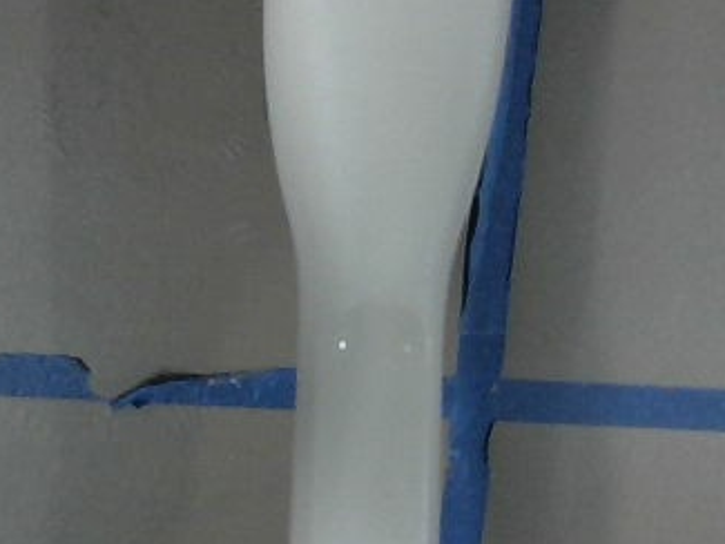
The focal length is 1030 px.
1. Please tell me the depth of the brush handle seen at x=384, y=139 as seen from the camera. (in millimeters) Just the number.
159
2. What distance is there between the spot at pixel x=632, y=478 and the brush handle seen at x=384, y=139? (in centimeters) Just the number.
11.8
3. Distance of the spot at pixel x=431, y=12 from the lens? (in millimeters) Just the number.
155
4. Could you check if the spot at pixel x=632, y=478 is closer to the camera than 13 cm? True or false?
false
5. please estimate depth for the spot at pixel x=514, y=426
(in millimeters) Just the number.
232
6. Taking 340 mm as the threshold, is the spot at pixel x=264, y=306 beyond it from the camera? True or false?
false
